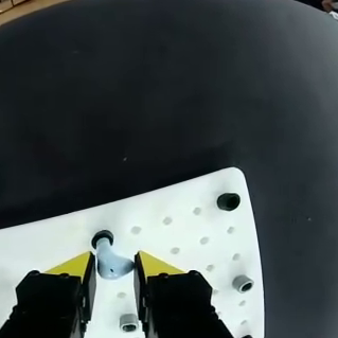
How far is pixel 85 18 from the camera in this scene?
149mm

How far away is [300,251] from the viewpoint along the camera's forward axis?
161mm

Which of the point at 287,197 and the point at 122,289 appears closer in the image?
the point at 122,289

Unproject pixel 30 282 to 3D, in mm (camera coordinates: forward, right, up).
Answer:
(71, -55, -48)

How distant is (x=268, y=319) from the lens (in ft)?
0.486

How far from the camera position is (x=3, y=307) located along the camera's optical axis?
0.102 m

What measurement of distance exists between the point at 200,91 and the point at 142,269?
12.6cm

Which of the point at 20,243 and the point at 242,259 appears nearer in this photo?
the point at 20,243

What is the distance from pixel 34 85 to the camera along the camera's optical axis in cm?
13.4

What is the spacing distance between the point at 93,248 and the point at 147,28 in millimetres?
169

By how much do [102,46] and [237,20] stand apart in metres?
0.135

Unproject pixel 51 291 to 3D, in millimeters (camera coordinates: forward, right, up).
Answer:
(68, -43, -48)

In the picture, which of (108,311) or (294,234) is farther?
(294,234)

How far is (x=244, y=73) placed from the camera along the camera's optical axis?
0.555ft

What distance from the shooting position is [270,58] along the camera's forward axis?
0.587 ft

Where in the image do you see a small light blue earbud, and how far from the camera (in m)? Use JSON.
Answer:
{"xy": [110, 263], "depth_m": 0.093}

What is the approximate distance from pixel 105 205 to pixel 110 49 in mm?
115

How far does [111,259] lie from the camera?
9.4 centimetres
